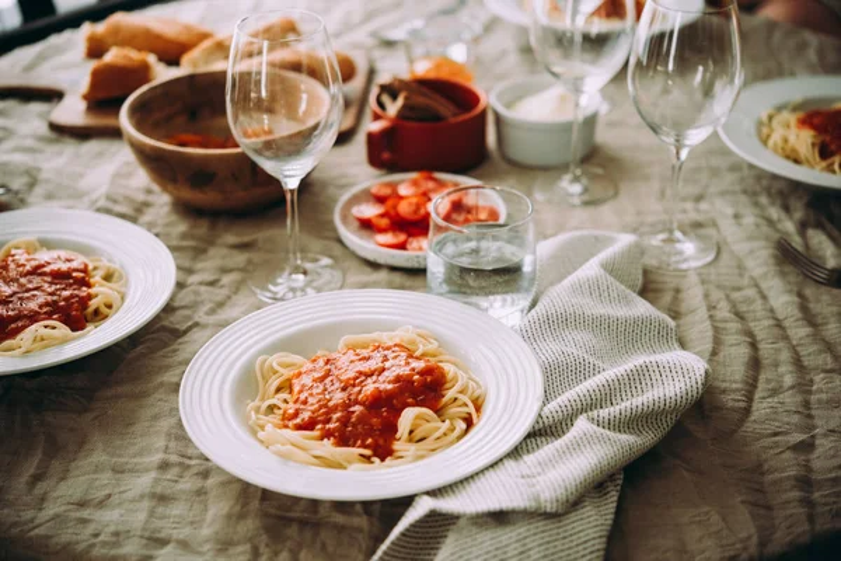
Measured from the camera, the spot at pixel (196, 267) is 1149 millimeters away.
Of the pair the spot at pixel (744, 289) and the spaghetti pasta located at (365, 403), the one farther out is the spot at pixel (744, 289).
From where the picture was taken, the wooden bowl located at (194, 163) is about 1158 millimeters away.
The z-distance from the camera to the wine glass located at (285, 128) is 1053 millimeters.
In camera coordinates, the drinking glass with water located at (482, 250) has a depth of 1000 millimeters.
